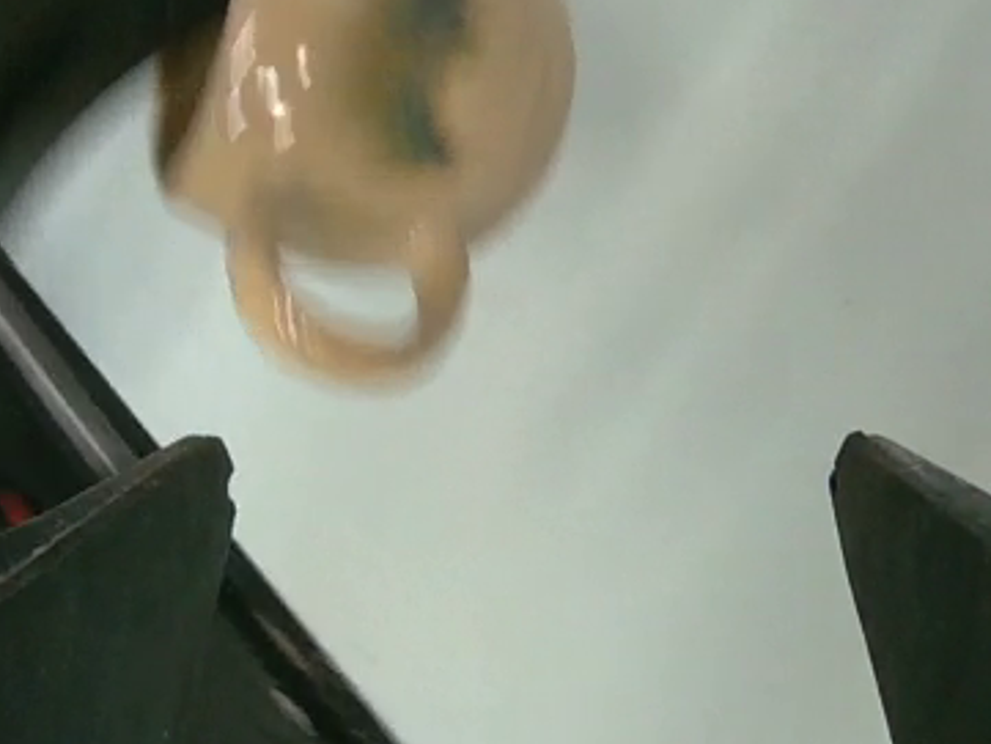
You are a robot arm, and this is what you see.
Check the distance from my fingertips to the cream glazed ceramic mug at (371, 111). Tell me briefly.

I estimate 106 millimetres.

